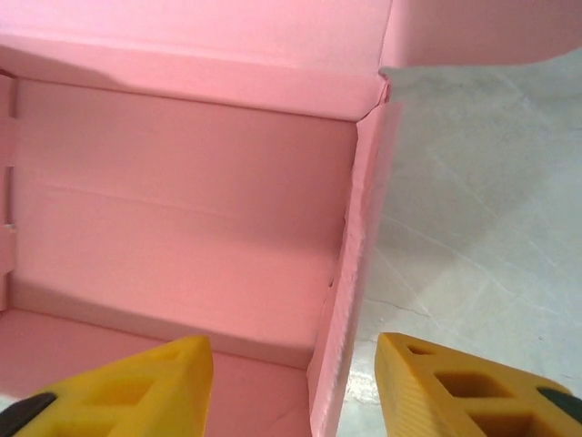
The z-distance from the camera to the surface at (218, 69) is 0.103 metres.
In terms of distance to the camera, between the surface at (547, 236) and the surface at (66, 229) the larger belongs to the surface at (66, 229).
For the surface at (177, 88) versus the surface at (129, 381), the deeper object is the surface at (177, 88).
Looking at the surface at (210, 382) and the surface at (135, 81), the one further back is the surface at (135, 81).
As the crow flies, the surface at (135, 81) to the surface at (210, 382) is 0.105 metres.
